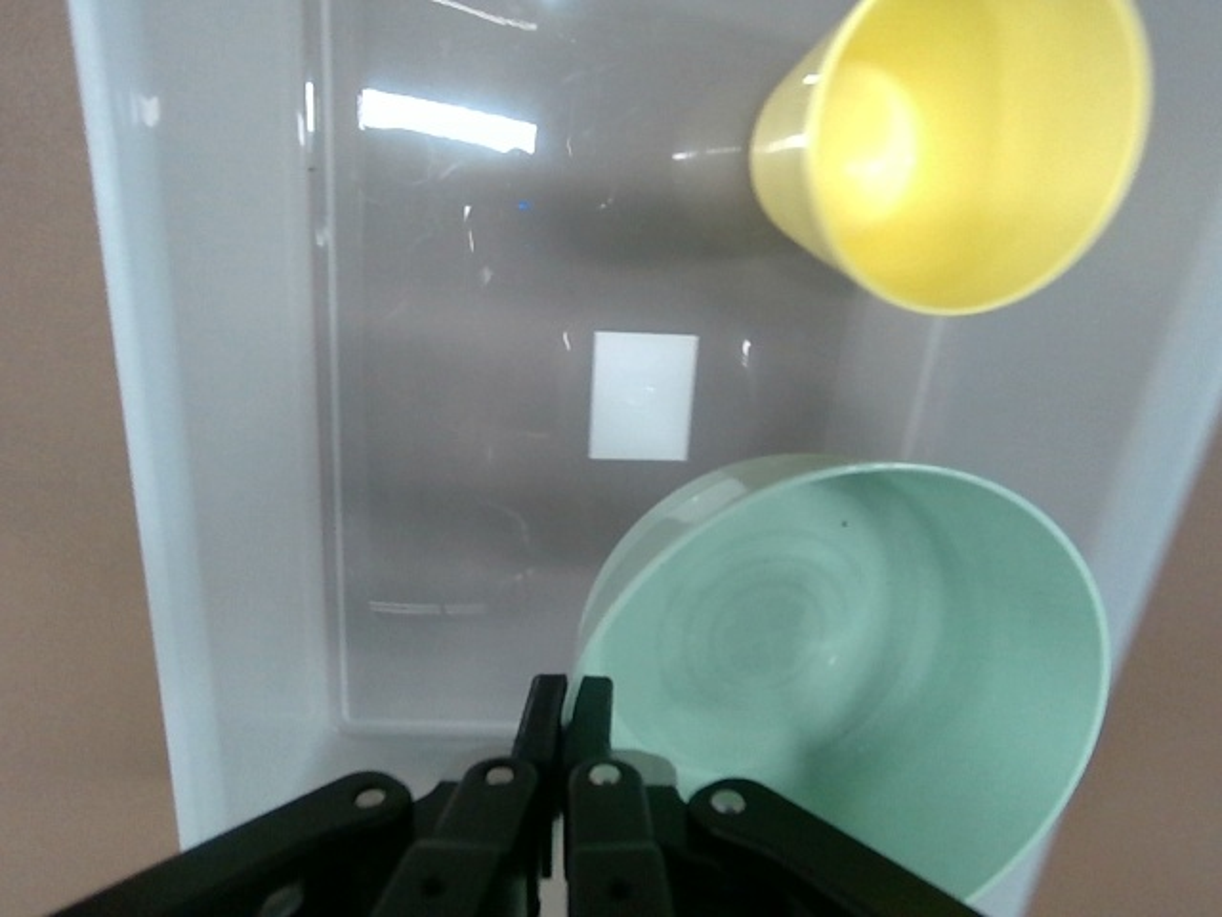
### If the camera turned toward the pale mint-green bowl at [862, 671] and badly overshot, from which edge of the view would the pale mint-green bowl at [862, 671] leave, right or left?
left

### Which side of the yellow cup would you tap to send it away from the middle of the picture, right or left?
left

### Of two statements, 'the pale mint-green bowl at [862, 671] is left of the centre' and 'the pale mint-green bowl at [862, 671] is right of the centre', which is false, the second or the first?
the first

